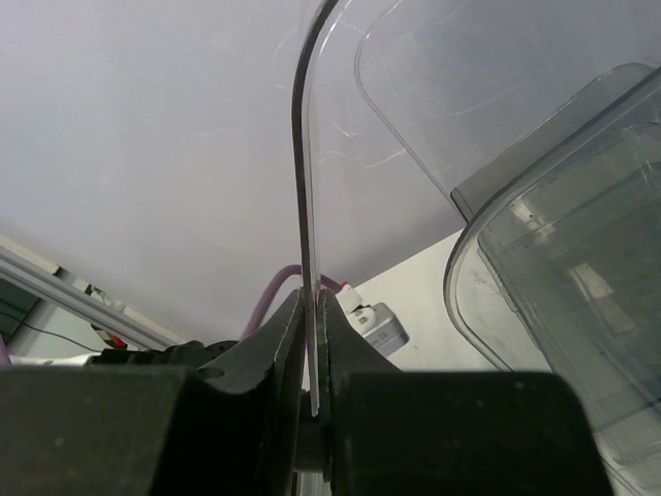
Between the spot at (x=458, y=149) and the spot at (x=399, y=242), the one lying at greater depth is the spot at (x=399, y=242).
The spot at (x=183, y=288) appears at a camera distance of 73 cm.
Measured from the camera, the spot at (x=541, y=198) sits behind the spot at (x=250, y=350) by 24 cm.
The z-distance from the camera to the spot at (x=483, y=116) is 51 cm.
